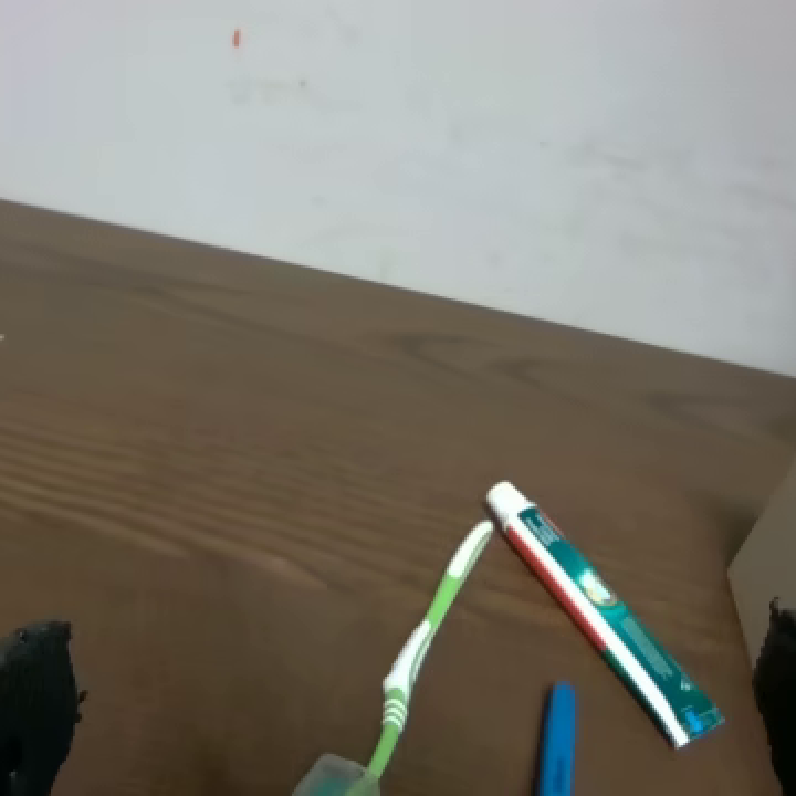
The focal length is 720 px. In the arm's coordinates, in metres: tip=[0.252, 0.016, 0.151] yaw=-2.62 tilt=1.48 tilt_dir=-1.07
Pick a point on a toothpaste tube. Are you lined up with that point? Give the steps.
Toothpaste tube: at (686, 710)
Where the gripper would land if lowered straight down: below the image
Offset right in the image ≈ 0.151 m
Offset up in the image ≈ 0.118 m
Image right, in the arm's axes = (cos(yaw), sin(yaw)) = (cos(-2.62), sin(-2.62)) = (-0.867, -0.498)
Image up, in the arm's axes = (-sin(yaw), cos(yaw)) = (0.498, -0.867)
Move = offset right × image right + offset up × image up = 0.151 × (-0.867, -0.498) + 0.118 × (0.498, -0.867) = (-0.072, -0.178) m
New position = tip + move = (0.252, 0.016) + (-0.072, -0.178) = (0.180, -0.162) m
Length of the move = √((-0.072)² + (-0.178)²) = 0.192 m
Lined up (within 0.02 m)? 0.192 ≥ 0.02, so no
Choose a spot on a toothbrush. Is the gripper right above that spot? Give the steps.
Toothbrush: at (401, 682)
Where the gripper would land if lowered straight down: below the image
Offset right in the image ≈ 0.034 m
Offset up in the image ≈ 0.115 m
Image right, in the arm's axes = (cos(yaw), sin(yaw)) = (cos(-2.62), sin(-2.62)) = (-0.867, -0.498)
Image up, in the arm's axes = (-sin(yaw), cos(yaw)) = (0.498, -0.867)
Move = offset right × image right + offset up × image up = 0.034 × (-0.867, -0.498) + 0.115 × (0.498, -0.867) = (0.028, -0.117) m
New position = tip + move = (0.252, 0.016) + (0.028, -0.117) = (0.280, -0.101) m
Length of the move = √(0.028² + (-0.117)²) = 0.120 m
Lined up (within 0.02 m)? 0.120 ≥ 0.02, so no
